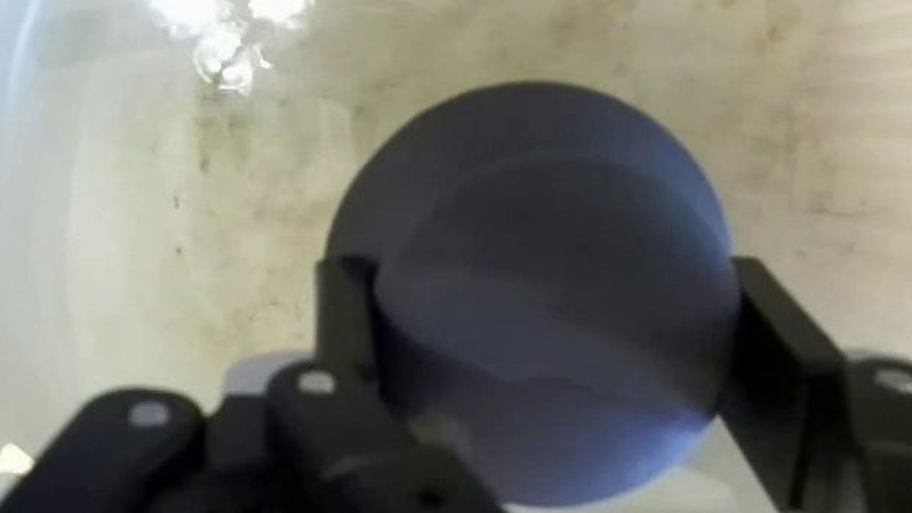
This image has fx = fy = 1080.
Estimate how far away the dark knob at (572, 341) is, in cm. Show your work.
Physical span ≈ 6.3 cm
Opposite edges: (465, 94), (635, 487)
Span in pixels = √((635 − 465)² + (487 − 94)²) = 428 px
Distance = focal length × physical span / span in pixels = 1080 × 6.3 / 428 = 15.9 cm
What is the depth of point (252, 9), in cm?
25.9
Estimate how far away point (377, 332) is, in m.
0.154
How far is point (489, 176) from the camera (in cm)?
15.2
